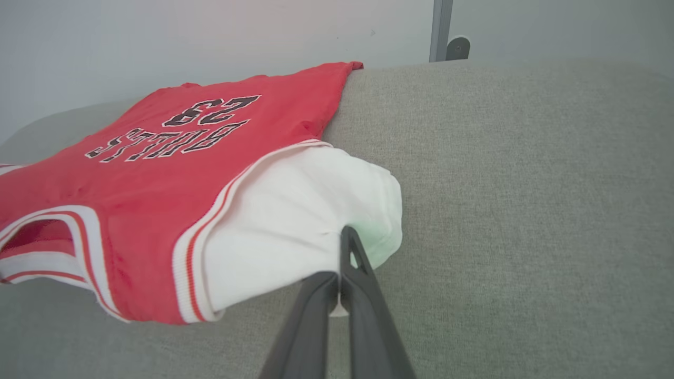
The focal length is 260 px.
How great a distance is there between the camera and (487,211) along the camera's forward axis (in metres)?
0.198

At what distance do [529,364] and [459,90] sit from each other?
0.249 meters

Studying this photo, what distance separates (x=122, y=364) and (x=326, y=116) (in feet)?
0.908

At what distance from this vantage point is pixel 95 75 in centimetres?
56.8

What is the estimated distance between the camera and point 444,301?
0.564ft

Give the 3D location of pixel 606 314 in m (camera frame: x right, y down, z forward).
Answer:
(0.170, 0.078, 0.152)

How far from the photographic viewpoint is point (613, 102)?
23.7 cm

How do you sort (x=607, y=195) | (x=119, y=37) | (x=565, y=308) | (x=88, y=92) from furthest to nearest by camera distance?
(x=88, y=92) → (x=119, y=37) → (x=607, y=195) → (x=565, y=308)

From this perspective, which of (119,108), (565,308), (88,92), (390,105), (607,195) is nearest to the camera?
(565,308)

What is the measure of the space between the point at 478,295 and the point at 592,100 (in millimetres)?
236

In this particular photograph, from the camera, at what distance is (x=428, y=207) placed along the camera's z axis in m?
0.208

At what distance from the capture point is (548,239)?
180mm

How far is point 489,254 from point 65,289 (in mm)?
376

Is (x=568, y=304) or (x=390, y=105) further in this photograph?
(x=390, y=105)

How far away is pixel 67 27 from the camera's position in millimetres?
475

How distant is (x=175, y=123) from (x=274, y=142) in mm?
157

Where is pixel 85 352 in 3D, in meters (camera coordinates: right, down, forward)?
(-0.210, 0.137, 0.205)

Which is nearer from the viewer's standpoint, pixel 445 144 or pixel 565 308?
pixel 565 308

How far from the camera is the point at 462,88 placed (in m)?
0.278

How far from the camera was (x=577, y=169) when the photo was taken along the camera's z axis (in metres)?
0.204

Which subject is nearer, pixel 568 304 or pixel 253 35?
pixel 568 304

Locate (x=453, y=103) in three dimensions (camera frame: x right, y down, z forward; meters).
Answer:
(0.123, -0.089, 0.267)
